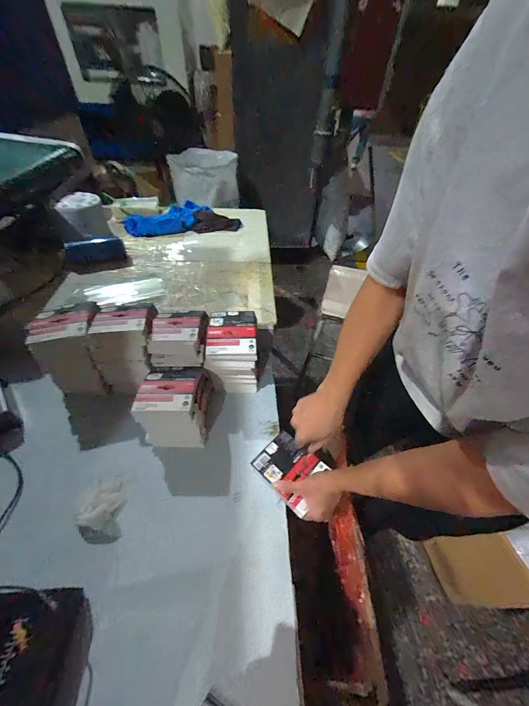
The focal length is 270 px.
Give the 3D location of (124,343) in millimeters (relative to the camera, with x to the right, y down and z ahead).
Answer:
(-278, -19, 529)

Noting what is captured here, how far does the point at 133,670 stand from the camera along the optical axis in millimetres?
335

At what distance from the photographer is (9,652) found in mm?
310

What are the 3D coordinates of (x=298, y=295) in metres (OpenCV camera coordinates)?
(0.251, -0.419, 1.956)

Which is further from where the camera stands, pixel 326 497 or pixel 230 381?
pixel 230 381

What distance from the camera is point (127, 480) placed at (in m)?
0.479

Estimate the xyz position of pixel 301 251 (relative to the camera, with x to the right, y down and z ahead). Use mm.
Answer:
(293, -799, 2098)

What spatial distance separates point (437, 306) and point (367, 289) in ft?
0.442

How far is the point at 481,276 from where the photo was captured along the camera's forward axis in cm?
21.9

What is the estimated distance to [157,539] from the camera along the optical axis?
43.0 centimetres

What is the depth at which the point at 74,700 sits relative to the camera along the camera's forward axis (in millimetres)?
309

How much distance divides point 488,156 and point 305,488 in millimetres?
469

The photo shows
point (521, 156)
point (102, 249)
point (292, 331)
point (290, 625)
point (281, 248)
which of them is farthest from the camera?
point (281, 248)

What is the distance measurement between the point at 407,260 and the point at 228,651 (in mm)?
550

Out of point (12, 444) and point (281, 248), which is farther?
point (281, 248)

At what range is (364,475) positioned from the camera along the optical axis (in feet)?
1.301

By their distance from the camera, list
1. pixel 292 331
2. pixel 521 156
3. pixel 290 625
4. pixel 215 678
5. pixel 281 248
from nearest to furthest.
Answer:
1. pixel 521 156
2. pixel 215 678
3. pixel 290 625
4. pixel 292 331
5. pixel 281 248

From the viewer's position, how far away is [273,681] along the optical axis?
0.334 m

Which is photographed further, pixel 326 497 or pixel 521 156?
pixel 326 497

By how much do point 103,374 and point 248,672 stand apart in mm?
522

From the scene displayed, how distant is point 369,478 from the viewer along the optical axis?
1.267ft

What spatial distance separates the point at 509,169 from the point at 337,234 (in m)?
2.213

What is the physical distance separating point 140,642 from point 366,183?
2669mm
